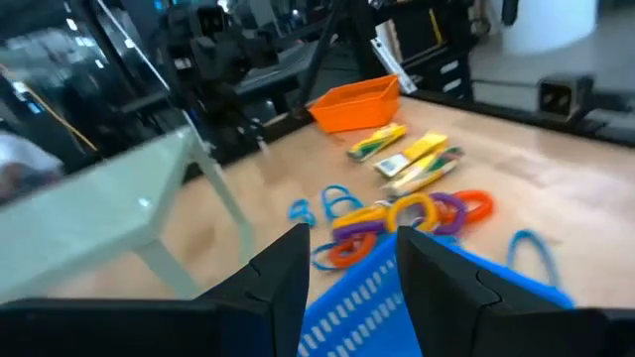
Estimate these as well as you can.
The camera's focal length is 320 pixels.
I'd like the distance from the camera to the point at (543, 217). Measure in inches. Just the number.
Answer: 12.0
Between the point at (461, 319) and the point at (232, 52), what's the distance? Measure in inches. Just the number.
Answer: 21.1
how much farther is the point at (41, 274) compared to the point at (461, 319)
Measure in inches. Just the number.
Answer: 4.2
How far off is the point at (232, 52) from whoever took this picture? Measure in inches. Just the number.
Answer: 20.3
What's the z-distance of the point at (538, 205) from the camera? Measure in inches. Just the number.
Answer: 12.6
Would you say the point at (41, 243) sits under 17 inches away from the camera?
Answer: yes
What depth does the camera see the point at (87, 191) at? Measure in inches. Just the number.
Answer: 11.1
